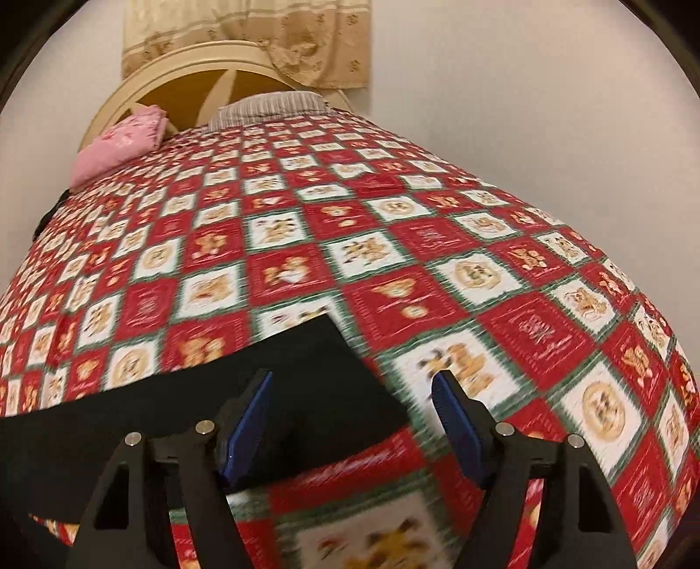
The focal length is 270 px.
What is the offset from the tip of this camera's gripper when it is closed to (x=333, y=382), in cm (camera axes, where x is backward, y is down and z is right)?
(-5.3, 2.1, -1.4)

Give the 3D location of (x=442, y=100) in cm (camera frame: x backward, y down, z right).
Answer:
(-129.2, -127.6, 56.8)

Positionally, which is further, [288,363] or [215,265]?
[215,265]

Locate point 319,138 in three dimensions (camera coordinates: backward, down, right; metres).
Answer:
(-0.706, -0.491, -0.101)

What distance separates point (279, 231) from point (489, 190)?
0.43 meters

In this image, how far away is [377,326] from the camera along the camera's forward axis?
230 millimetres

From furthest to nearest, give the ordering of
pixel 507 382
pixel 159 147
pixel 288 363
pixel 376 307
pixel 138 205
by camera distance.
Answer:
pixel 159 147
pixel 138 205
pixel 376 307
pixel 288 363
pixel 507 382

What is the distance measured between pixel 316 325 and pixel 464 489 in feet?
0.56

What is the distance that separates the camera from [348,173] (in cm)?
50.3

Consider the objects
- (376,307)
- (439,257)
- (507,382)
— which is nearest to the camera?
(507,382)

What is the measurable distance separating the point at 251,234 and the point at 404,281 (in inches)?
8.89

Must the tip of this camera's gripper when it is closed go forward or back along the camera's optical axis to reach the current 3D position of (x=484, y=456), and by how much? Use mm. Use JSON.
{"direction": "back", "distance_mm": 67}

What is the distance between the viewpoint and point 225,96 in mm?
1052

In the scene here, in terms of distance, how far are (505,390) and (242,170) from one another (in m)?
0.63

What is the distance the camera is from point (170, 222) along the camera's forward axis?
0.39 meters

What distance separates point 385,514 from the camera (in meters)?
0.11

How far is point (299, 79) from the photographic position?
43.21 inches

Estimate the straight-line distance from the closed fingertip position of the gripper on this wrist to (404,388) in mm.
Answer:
62

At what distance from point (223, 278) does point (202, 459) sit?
272mm

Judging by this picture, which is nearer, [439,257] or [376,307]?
[376,307]

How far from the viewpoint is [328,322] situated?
0.769 feet

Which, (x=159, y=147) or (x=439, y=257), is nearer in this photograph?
(x=439, y=257)

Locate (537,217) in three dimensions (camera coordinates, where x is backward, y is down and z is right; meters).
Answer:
(-0.393, -0.154, 0.340)

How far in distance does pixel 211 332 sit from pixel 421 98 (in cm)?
194.5

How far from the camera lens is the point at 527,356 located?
180 mm

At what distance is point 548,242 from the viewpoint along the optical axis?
0.32m

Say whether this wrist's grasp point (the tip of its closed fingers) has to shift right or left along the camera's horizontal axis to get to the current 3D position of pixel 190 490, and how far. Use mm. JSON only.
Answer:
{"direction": "left", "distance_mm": 41}
